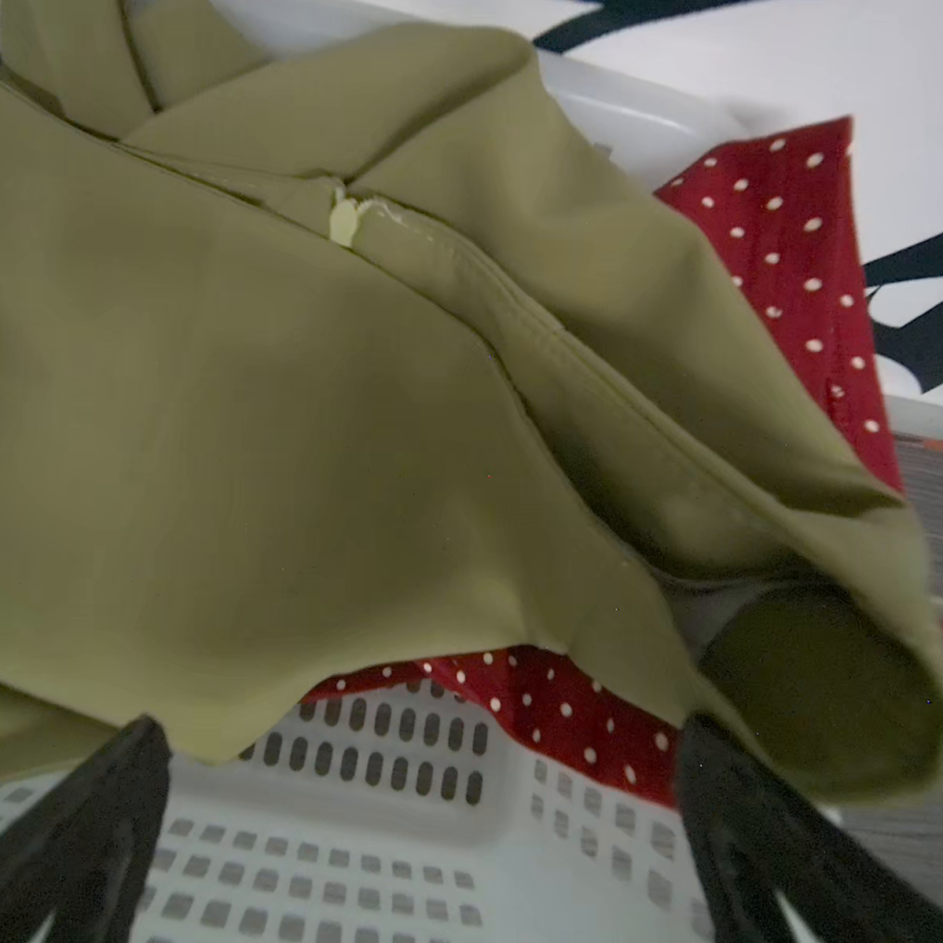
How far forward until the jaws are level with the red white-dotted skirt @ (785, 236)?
93 mm more.
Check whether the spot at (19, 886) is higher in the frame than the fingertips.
No.
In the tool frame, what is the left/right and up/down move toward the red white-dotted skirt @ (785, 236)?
The alignment correction needed for the red white-dotted skirt @ (785, 236) in the end effector's frame is 105 mm to the right and 72 mm up.
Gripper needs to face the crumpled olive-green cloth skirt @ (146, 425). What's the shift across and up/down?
Move 76 mm to the left and 25 mm up.
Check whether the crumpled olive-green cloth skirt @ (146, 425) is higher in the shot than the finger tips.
Yes.
